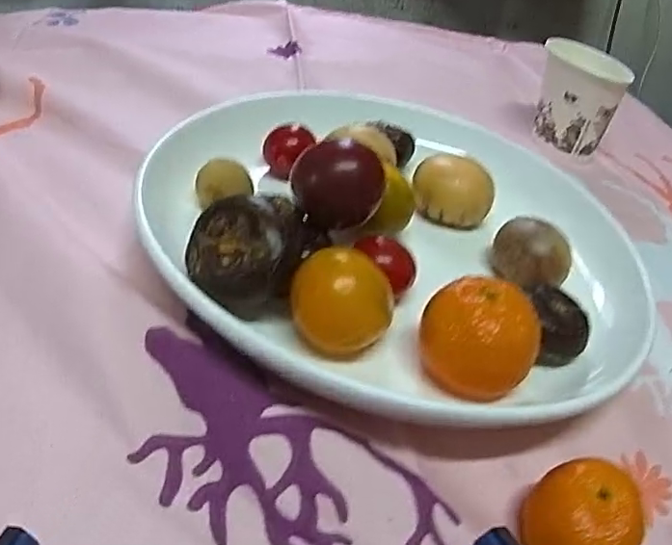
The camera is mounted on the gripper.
### How much more distant from the viewpoint is the point at (496,99) than the point at (316,528)?
around 0.315m

### how far away is the point at (186,282) from the camera in this shot
around 0.201m

### The point at (615,529) vs the point at (365,6), which is nearer the lens?
the point at (615,529)

### From where this photo was taken, how far away is the point at (26,256)?
around 0.241m

### Let me know the depth of the point at (478,58).
around 0.564m

